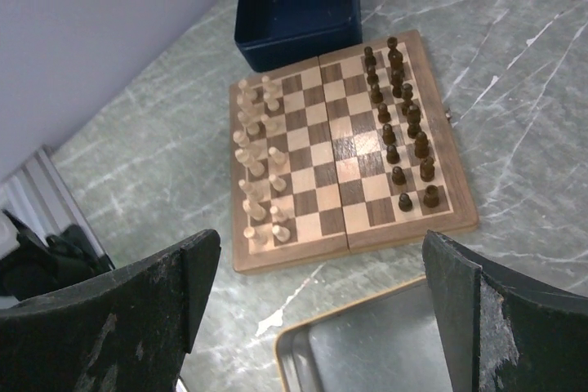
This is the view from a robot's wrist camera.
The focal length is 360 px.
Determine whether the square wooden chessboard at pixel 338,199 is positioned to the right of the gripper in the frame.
yes

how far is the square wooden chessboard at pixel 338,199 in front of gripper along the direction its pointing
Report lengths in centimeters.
18.6

